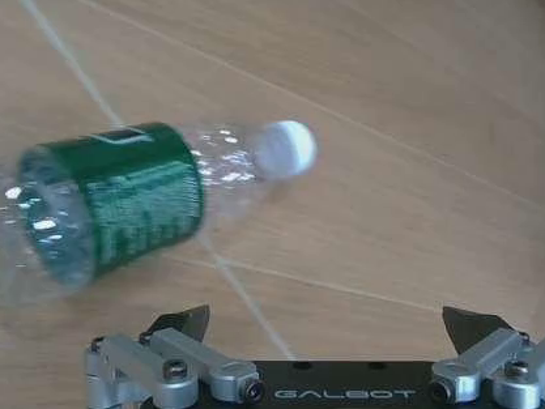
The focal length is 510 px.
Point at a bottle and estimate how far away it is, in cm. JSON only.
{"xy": [80, 186], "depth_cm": 18.4}
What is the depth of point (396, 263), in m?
0.37
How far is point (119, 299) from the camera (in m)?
0.24
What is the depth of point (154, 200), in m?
0.20
